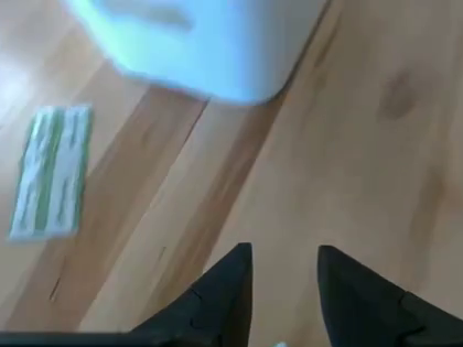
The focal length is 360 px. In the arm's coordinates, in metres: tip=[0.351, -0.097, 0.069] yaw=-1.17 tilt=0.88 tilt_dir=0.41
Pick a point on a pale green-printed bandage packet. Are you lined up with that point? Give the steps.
Pale green-printed bandage packet: pixel (53, 161)
Spot straight below the gripper: (282, 315)
Offset right in the picture ~ -0.135 m
Offset up in the picture ~ 0.092 m
Picture right, in the arm's axes = (cos(yaw), sin(yaw)) = (cos(-1.17), sin(-1.17)) = (0.390, -0.921)
Picture up, in the arm's axes = (-sin(yaw), cos(yaw)) = (0.921, 0.390)
Move = offset right * picture right + offset up * picture up = -0.135 * (0.390, -0.921) + 0.092 * (0.921, 0.390) = (0.032, 0.160) m
Target = tip + move = (0.351, -0.097) + (0.032, 0.160) = (0.383, 0.063) m
Distance to move = sqrt(0.032**2 + 0.160**2) = 0.163 m
Lined up (within 0.02 m)? 0.163 >= 0.02, so no
